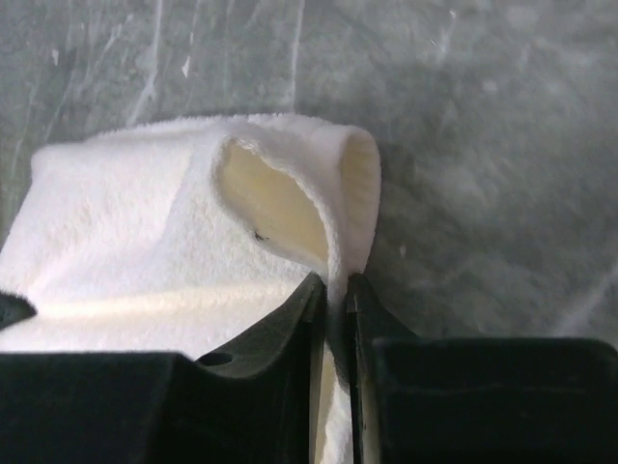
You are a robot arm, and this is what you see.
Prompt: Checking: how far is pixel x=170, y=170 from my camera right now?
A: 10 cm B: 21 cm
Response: B

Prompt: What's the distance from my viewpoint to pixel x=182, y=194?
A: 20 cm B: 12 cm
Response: A

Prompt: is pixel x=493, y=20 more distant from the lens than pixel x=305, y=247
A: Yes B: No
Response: B

